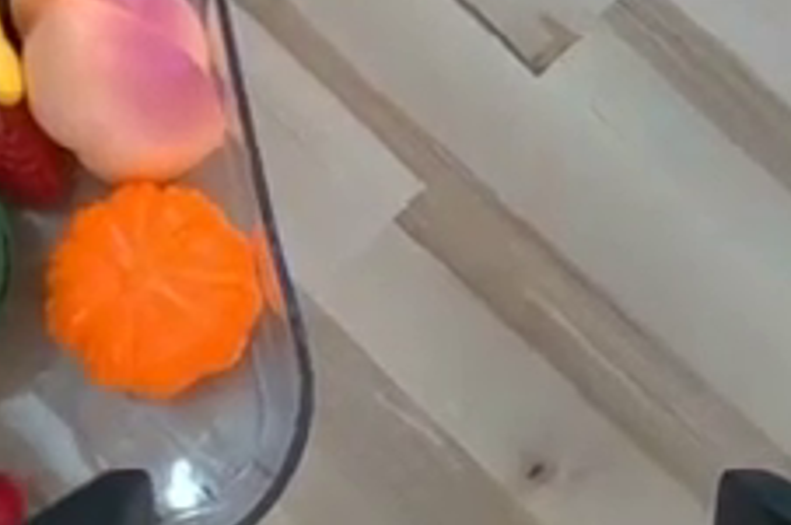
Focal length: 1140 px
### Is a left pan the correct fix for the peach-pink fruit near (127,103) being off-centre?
Yes

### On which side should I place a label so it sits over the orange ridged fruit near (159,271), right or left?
Left

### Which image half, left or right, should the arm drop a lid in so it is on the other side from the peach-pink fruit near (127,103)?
Right

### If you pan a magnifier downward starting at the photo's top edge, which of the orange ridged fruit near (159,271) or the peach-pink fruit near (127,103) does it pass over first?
The peach-pink fruit

